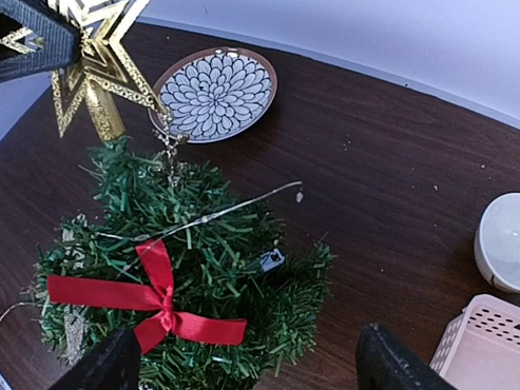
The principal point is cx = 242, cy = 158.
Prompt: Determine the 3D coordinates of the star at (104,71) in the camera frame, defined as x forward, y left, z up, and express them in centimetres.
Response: (13.8, 5.7, 3.6)

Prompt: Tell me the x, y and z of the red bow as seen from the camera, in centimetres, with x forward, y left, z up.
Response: (12.7, 7.0, -5.5)

